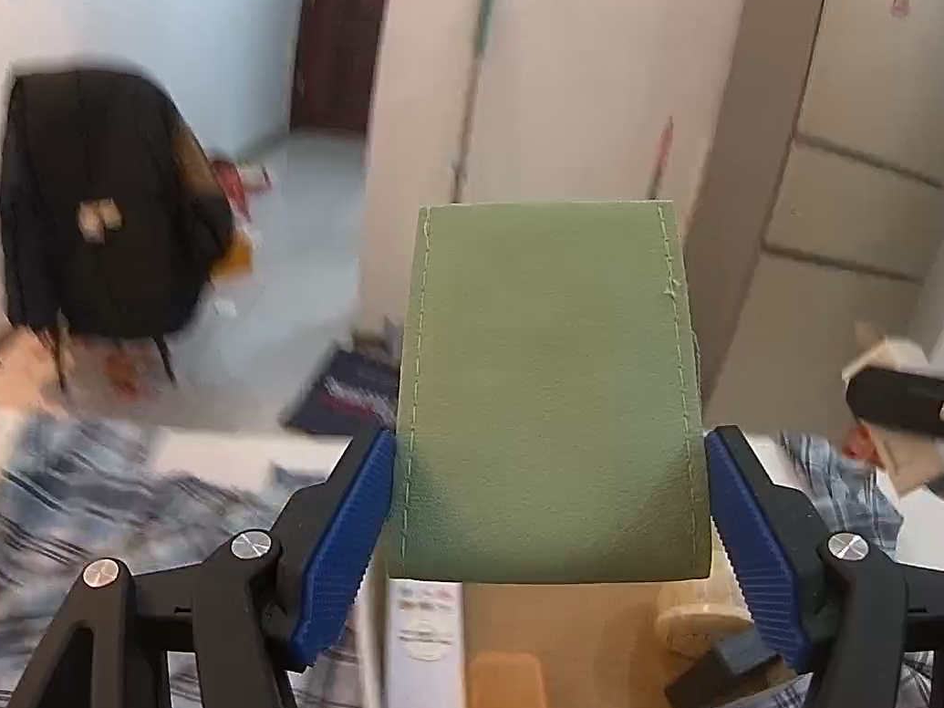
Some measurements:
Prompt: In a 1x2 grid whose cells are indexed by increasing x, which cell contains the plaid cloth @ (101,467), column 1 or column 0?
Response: column 0

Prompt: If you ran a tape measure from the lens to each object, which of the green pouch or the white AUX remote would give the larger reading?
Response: the white AUX remote

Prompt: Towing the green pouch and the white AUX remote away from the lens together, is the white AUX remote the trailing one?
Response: no

